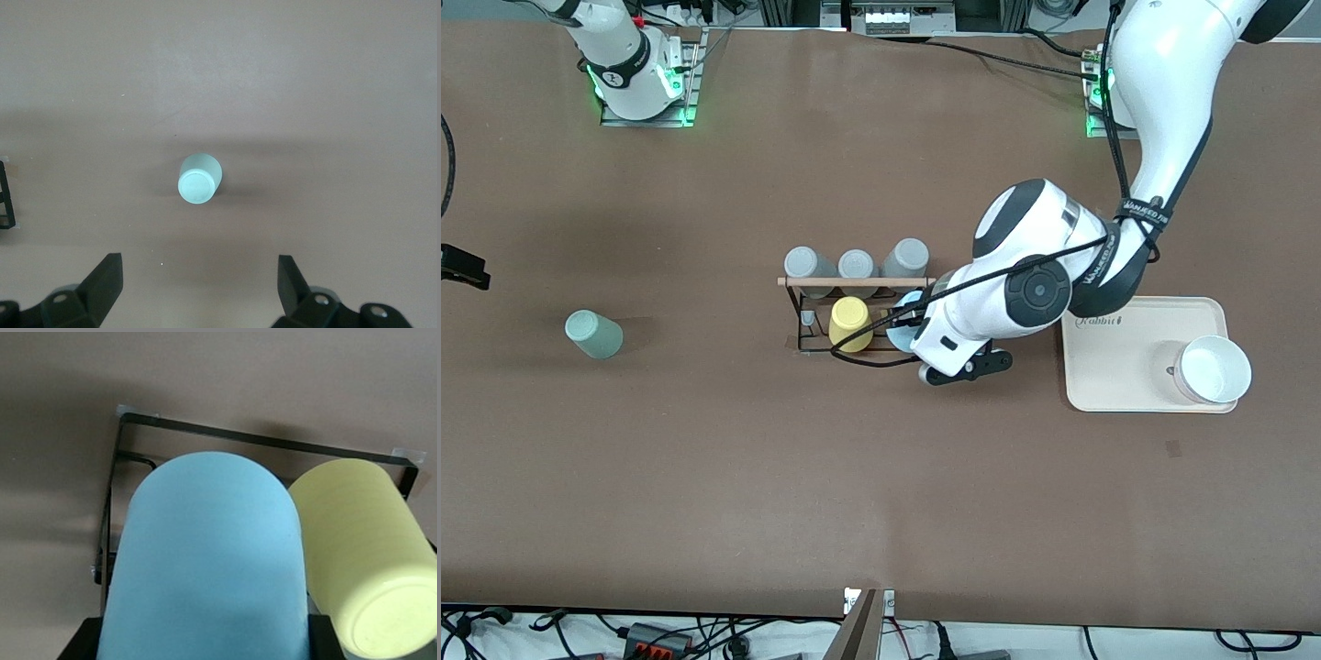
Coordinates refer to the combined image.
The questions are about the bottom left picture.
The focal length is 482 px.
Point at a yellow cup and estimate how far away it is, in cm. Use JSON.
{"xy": [371, 555], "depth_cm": 22.5}
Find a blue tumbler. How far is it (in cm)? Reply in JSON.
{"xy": [202, 598], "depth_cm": 11.7}
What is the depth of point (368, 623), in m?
0.221
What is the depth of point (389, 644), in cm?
23.0
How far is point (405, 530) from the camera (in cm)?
23.9
